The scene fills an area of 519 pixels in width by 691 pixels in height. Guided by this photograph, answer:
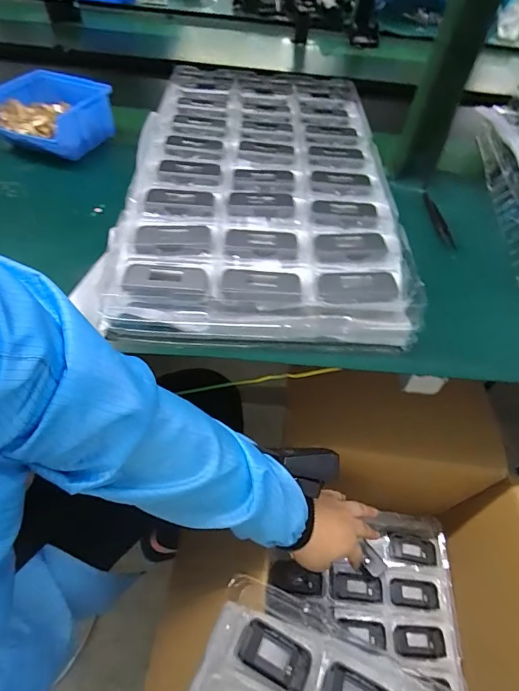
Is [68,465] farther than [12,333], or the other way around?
[68,465]

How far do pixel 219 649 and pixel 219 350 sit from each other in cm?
28.3

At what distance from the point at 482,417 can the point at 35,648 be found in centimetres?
64.4

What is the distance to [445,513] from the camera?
654mm

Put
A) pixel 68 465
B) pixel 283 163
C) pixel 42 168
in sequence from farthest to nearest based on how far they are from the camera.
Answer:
pixel 42 168, pixel 283 163, pixel 68 465

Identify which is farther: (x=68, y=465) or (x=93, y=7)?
(x=93, y=7)

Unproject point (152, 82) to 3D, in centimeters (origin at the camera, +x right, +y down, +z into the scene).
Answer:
(-21.1, -52.0, 76.2)

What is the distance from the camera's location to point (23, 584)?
384 millimetres

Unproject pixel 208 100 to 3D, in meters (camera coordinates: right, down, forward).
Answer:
(-0.077, -0.369, 0.581)

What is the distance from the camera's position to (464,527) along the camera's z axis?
2.136 feet

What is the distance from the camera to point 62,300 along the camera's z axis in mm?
267

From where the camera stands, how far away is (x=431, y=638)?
0.586 m

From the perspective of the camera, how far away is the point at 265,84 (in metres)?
0.617

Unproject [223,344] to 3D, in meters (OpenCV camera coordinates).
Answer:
(-0.034, -0.001, 0.376)

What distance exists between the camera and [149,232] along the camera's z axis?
1.332 feet

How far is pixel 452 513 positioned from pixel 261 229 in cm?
55.2

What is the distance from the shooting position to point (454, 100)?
0.440 metres

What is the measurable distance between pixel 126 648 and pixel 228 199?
88.8 centimetres

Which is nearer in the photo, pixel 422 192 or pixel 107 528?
pixel 107 528

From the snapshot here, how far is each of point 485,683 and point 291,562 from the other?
30.9 centimetres

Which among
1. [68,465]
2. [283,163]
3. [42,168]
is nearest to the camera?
[68,465]

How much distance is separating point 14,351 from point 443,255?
463mm

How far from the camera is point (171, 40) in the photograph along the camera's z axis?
896 millimetres
